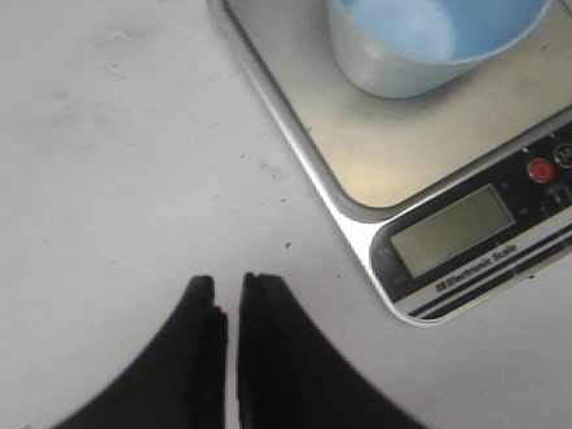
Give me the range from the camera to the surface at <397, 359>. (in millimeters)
about 312 millimeters
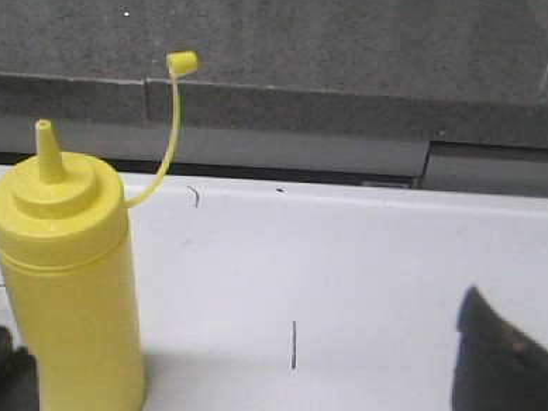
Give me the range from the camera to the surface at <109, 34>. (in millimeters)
about 567 millimeters
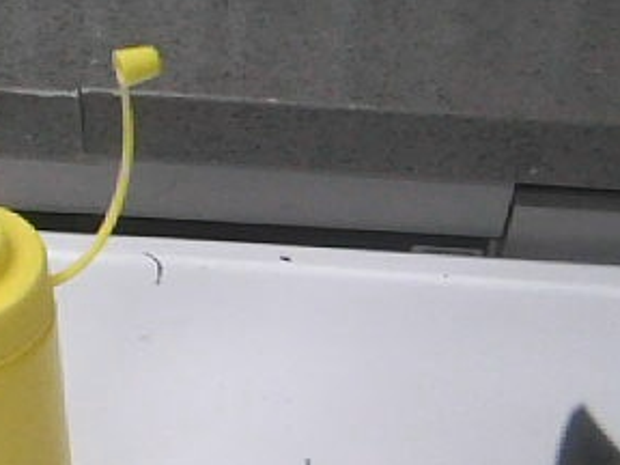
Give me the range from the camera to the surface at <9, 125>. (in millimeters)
about 527 millimeters
